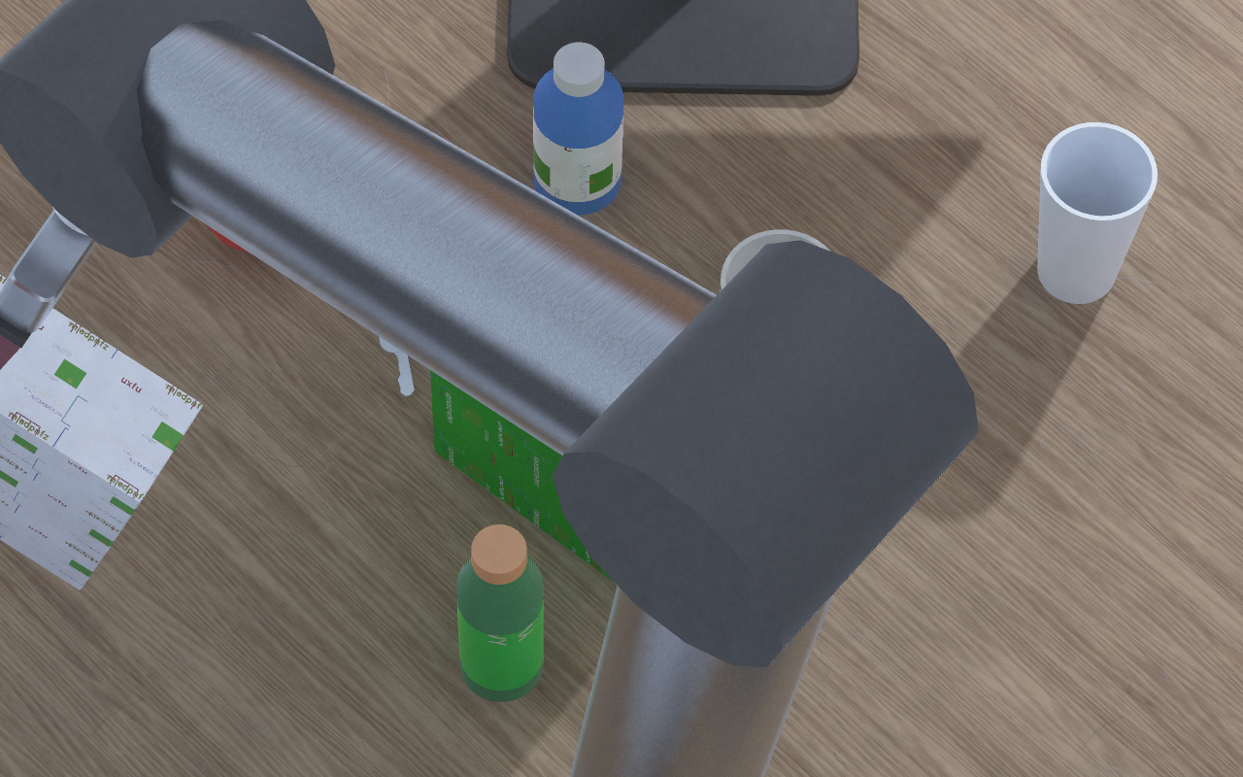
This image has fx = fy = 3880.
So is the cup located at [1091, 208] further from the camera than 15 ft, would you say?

No

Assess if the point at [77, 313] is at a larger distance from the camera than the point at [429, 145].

Yes

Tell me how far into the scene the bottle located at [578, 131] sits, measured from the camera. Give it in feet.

7.5

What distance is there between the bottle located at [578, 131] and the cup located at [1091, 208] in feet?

1.0

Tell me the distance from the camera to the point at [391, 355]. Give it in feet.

7.6

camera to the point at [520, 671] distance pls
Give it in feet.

7.2

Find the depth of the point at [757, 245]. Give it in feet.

7.4

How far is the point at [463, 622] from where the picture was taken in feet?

7.0

